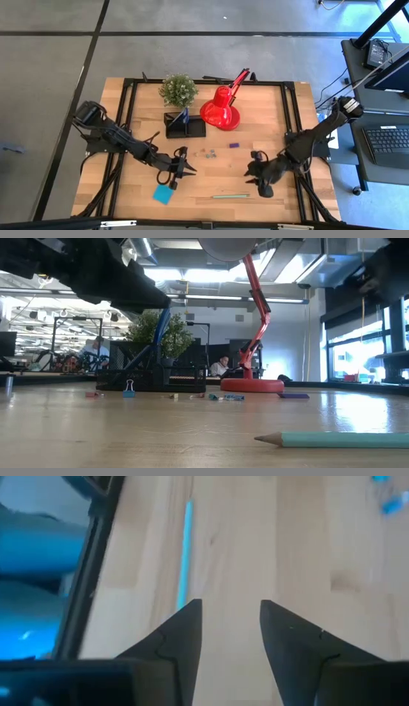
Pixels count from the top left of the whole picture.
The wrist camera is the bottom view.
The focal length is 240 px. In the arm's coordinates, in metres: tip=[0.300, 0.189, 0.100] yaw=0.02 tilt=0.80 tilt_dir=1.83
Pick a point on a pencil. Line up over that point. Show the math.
Pencil: at (186, 551)
Where the gripper would land: (255, 643)
Offset right in the image: about -0.068 m
Offset up in the image: about 0.098 m
Image right, in the arm's axes = (cos(yaw), sin(yaw)) = (cos(0.02), sin(0.02)) = (1.000, 0.020)
Image up, in the arm's axes = (-sin(yaw), cos(yaw)) = (-0.020, 1.000)
Move = offset right * image right + offset up * image up = -0.068 * (1.000, 0.020) + 0.098 * (-0.020, 1.000) = (-0.070, 0.097) m
Goal = tip + move = (0.300, 0.189) + (-0.070, 0.097) = (0.230, 0.286) m
Length of the move = sqrt((-0.070)^2 + 0.097^2) = 0.120 m
Lined up to begin with (within 0.02 m)? 0.120 >= 0.02, so no
